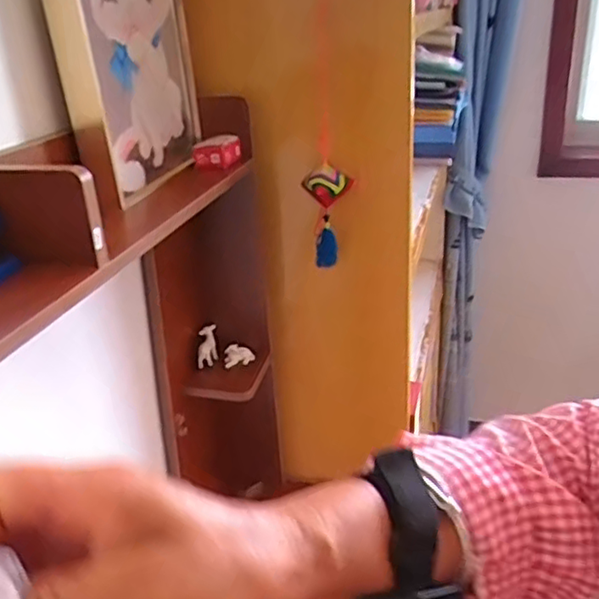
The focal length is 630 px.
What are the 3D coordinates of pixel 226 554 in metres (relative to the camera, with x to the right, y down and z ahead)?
(-0.025, 0.088, 0.217)

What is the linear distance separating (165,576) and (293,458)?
2.663 ft

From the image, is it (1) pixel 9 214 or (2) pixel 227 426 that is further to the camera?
(2) pixel 227 426

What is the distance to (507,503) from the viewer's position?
0.977 ft

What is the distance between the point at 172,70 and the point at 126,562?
61.2 cm

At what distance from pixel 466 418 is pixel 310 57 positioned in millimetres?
1457

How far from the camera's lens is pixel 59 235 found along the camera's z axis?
1.505ft

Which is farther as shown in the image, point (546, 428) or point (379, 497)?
point (546, 428)

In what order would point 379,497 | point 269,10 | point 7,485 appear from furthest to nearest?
point 269,10 > point 379,497 > point 7,485

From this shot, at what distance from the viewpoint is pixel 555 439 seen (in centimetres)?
33.2

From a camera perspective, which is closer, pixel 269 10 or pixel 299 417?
pixel 269 10

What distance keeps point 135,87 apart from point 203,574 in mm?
531

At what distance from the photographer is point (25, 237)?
467mm

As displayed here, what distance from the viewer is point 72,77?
547 mm

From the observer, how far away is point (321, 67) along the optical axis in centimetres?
77.9

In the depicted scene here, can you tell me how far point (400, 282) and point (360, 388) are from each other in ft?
0.633

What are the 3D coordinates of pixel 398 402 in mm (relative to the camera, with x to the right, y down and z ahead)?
(147, 153, 934)

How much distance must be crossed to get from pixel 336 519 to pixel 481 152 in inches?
62.97

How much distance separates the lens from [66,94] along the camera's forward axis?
0.555 meters

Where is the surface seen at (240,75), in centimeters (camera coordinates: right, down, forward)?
(-8.1, -30.9, 86.5)

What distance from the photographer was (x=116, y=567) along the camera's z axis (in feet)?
0.667

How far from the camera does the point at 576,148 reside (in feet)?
5.004

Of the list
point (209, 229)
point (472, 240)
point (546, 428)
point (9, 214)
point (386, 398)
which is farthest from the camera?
point (472, 240)
